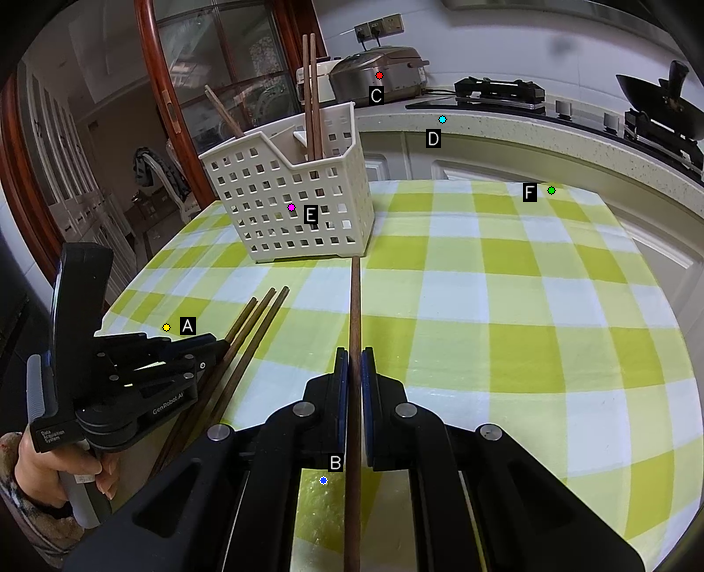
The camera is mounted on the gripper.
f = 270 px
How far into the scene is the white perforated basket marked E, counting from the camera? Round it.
approx. 25 centimeters
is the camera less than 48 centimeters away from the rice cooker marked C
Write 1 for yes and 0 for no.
0
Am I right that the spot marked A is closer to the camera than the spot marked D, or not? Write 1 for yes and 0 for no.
1
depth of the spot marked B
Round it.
approx. 13 centimeters
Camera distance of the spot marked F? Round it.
approx. 31 centimeters
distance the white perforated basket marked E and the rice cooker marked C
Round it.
approx. 71 centimeters
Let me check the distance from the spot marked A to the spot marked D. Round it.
approx. 54 centimeters
